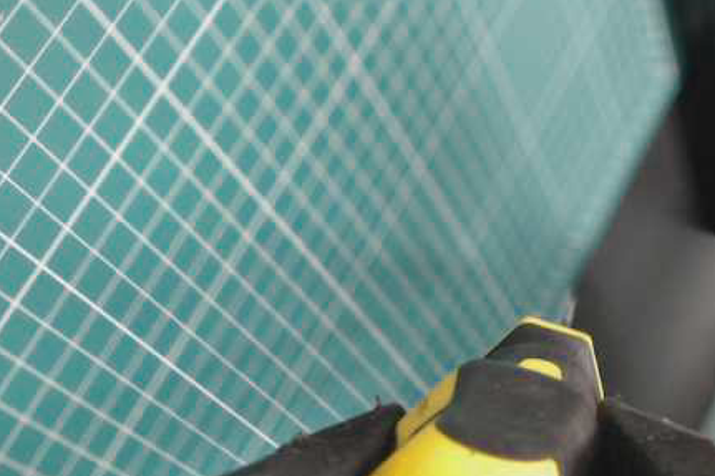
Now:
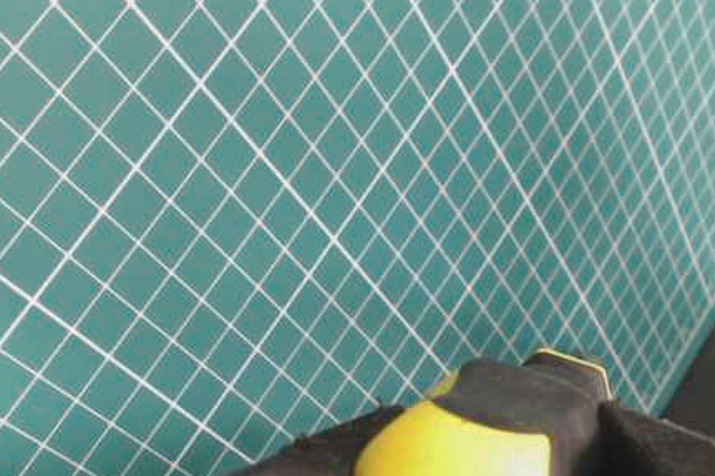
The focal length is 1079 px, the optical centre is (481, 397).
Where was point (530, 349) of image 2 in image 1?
[431, 290]
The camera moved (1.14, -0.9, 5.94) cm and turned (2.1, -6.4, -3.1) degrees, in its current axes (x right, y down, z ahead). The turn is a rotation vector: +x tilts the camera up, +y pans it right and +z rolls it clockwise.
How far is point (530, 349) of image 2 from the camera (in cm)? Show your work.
Same point in image 1: (431, 290)
Lens distortion: small
Without the rotation = (431, 290) rotated by (-2.1, 6.4, 3.1) degrees = (556, 330)
Disparity in x = 556 - 530 = 26 px
Pixels from centre = 556 - 481 = 75 px
Depth = (focal length * move right - pixels from centre * move ahead) / disparity = (1079 * 1.14 - 75 * 5.94) / 26 = (1230.06 - 445.5) / 26 = 784.56 / 26 = 30.2 cm
